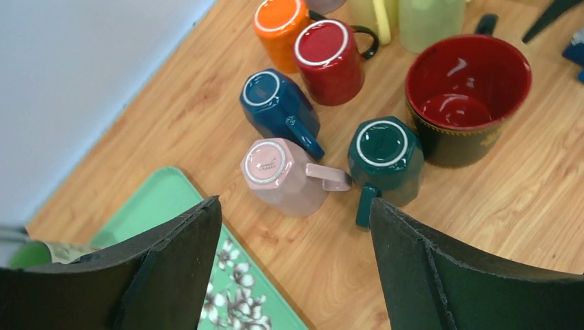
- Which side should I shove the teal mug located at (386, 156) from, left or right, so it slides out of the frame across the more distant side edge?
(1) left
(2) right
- 2
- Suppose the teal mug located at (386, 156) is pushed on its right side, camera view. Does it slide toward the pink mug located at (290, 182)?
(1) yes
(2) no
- 1
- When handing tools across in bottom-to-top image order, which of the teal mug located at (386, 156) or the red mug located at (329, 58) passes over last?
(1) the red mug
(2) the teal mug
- 1
